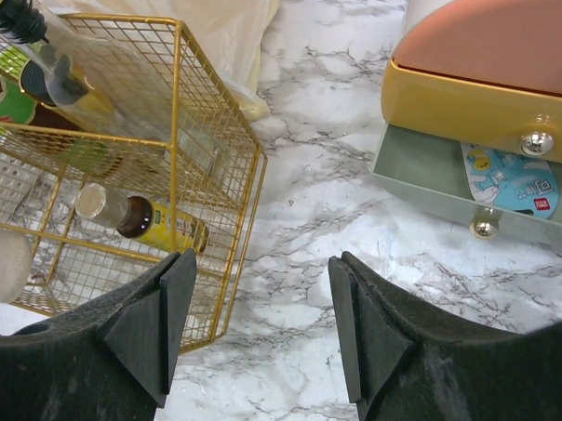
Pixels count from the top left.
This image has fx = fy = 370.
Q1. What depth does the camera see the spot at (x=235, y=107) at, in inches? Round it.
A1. 13 inches, roughly.

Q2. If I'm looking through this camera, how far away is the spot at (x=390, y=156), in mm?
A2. I'd say 338 millimeters.

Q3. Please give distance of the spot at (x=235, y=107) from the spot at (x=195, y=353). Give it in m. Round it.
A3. Straight line: 0.27 meters.

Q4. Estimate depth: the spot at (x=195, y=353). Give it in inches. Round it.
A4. The camera is 16 inches from the spot at (x=195, y=353).

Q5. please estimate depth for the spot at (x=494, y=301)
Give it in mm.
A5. Depth: 360 millimeters.

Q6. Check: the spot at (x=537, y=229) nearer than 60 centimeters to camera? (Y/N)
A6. Y

